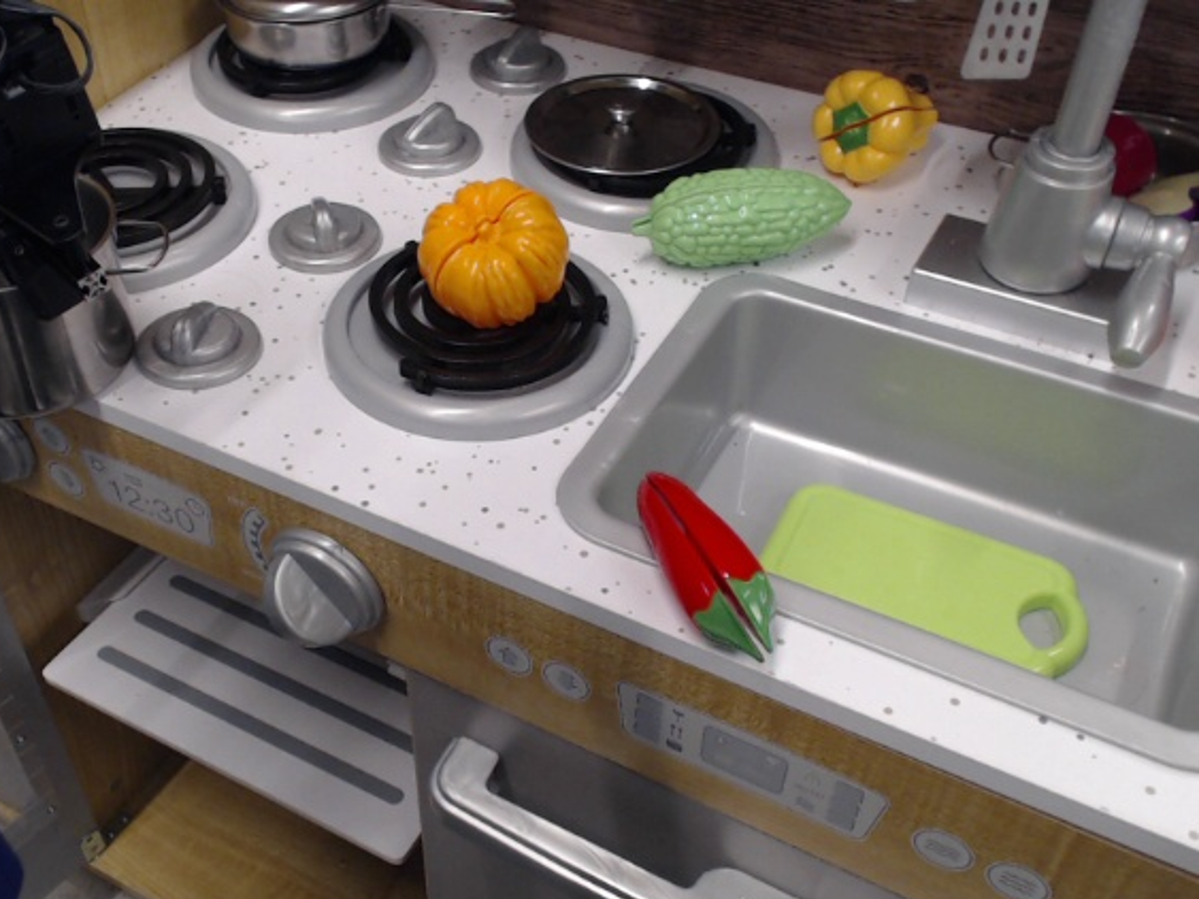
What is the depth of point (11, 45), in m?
0.421
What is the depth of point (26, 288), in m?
0.472
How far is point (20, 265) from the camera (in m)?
0.461
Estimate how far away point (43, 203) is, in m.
0.442
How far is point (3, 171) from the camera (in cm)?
44.1
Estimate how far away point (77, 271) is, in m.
0.447
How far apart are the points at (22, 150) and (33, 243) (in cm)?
3.3
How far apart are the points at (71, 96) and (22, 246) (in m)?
0.055
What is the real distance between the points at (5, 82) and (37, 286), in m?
0.078
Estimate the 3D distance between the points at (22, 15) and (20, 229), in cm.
7.1
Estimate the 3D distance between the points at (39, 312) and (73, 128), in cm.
7.4
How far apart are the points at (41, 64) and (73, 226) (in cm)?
5.3
